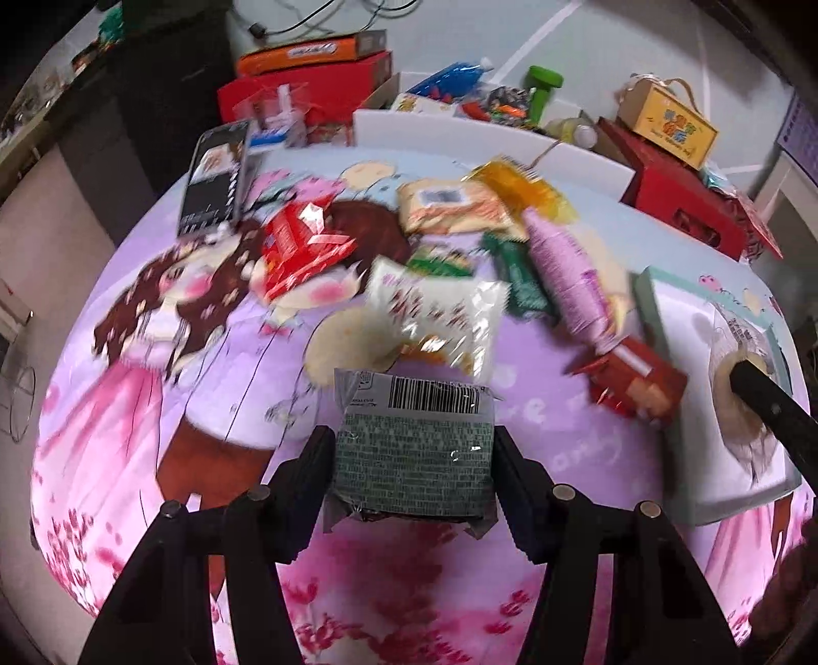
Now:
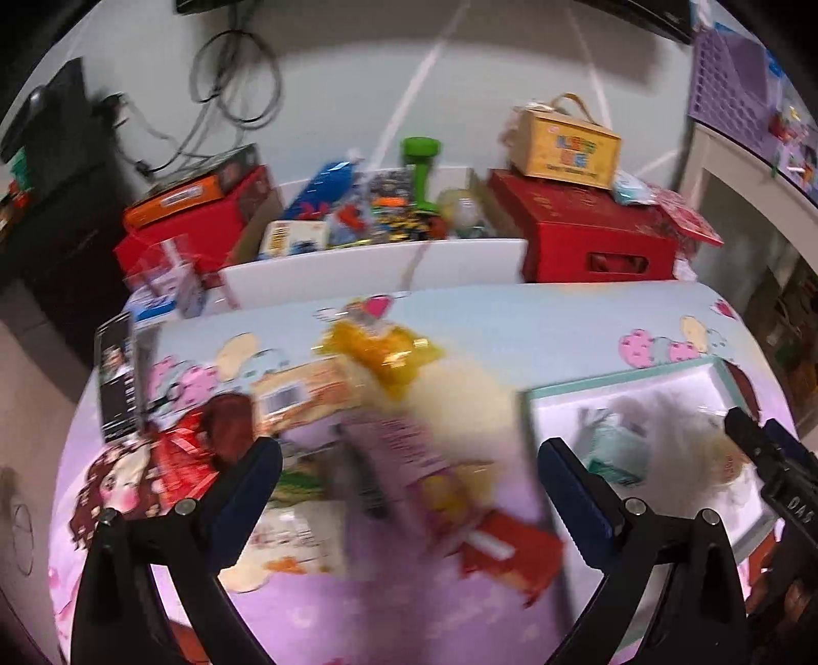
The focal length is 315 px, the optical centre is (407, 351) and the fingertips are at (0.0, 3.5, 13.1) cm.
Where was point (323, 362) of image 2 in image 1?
[476, 185]
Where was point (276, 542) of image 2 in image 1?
[421, 318]
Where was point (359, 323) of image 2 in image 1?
[514, 166]
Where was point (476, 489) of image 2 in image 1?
[620, 316]
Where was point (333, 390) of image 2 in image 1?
[490, 206]
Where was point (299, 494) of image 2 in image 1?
[450, 277]
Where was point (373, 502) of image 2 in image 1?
[524, 299]
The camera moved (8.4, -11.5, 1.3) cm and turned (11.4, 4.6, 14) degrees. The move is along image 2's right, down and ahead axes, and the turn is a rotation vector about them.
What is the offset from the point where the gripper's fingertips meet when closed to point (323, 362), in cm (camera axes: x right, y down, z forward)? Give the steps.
Same point in image 1: (476, 185)
Lens distortion: too large to triangulate
Depth ≈ 26.4 cm
Right of the camera ≈ -7.2 cm
Down from the camera ≈ 0.9 cm
Offset = (right, down, depth) - fingertips = (-7.2, 0.9, 26.4) - (0.0, 3.5, 13.1) = (-7.2, -2.6, 13.3) cm
Is that point where the fingertips would close? no
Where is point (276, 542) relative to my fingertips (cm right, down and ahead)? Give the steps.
Same point in image 1: (421, 318)
Lens distortion: too large to triangulate
Depth ≈ 17.5 cm
Right of the camera ≈ -9.0 cm
Down from the camera ≈ 13.2 cm
Offset = (right, down, depth) - fingertips = (-9.0, 13.2, 17.5) - (0.0, 3.5, 13.1) = (-9.0, 9.7, 4.4) cm
Is that point where the fingertips would close? no
